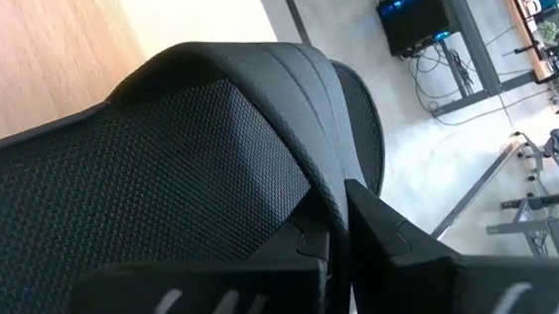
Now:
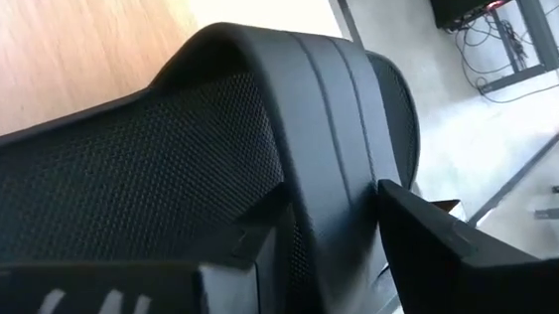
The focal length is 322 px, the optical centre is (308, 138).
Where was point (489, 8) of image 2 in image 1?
[437, 38]
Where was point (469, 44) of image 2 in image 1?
[421, 70]
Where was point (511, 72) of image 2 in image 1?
[460, 96]
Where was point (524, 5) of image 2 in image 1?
[468, 36]
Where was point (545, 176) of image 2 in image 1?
[494, 193]
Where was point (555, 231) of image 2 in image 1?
[505, 245]
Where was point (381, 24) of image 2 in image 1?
[339, 51]
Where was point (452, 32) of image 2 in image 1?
[405, 59]
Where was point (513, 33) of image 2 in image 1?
[460, 61]
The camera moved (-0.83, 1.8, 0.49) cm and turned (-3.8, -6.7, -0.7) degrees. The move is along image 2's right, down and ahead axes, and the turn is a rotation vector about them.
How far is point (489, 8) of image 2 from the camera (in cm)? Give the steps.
Same point in image 1: (437, 38)
Lens distortion: small
Without the rotation = (437, 38) rotated by (3.8, 6.7, 0.7) degrees = (488, 9)
Disparity in x = 488 − 489 = -1 px, too small to triangulate
Depth ≈ 225.6 cm
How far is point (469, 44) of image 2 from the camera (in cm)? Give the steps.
Same point in image 1: (421, 70)
Lens distortion: small
Without the rotation = (421, 70) rotated by (3.8, 6.7, 0.7) degrees = (469, 45)
Disparity in y = 45 − 44 = 1 px, too small to triangulate
Depth ≈ 267.6 cm
